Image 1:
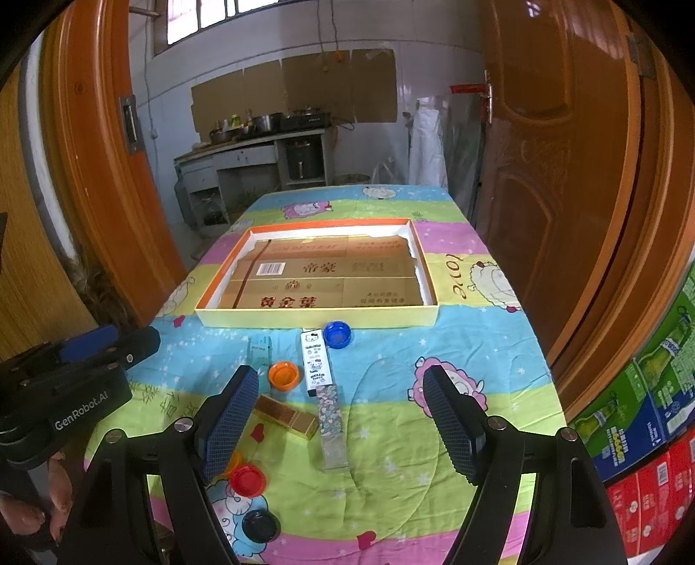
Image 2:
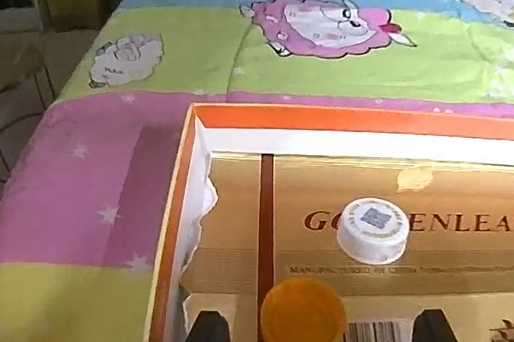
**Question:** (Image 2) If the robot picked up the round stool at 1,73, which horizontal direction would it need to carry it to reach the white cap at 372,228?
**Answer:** right

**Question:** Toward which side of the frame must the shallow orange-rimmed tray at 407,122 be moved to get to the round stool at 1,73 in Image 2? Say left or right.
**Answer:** left

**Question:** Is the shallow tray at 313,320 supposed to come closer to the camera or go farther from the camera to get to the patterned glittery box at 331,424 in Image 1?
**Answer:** closer

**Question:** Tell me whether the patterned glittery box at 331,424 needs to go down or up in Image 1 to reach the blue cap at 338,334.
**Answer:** up

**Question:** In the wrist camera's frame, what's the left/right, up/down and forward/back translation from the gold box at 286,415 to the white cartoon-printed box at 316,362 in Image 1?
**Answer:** 22 millimetres to the right, 38 millimetres up and 51 millimetres forward

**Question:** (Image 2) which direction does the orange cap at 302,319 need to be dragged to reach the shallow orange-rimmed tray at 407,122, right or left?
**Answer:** right

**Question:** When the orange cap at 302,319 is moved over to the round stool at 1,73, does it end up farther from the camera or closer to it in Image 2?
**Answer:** farther

